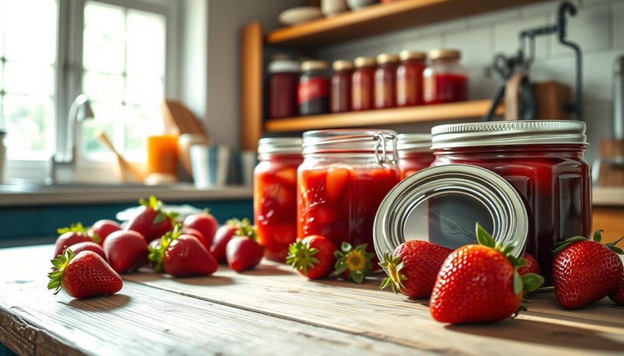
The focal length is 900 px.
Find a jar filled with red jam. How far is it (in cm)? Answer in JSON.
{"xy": [529, 173], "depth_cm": 56.0}
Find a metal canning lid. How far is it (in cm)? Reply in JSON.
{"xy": [450, 209], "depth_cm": 58.4}
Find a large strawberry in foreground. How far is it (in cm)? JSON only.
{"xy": [480, 283], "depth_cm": 47.3}
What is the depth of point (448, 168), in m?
0.571
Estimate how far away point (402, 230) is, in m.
0.601
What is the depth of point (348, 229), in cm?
64.2
